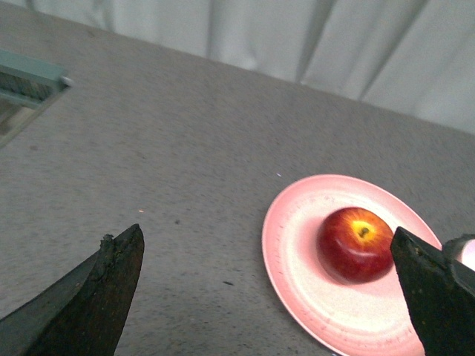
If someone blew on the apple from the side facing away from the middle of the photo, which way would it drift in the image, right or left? Left
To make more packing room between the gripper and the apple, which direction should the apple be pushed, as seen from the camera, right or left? Right
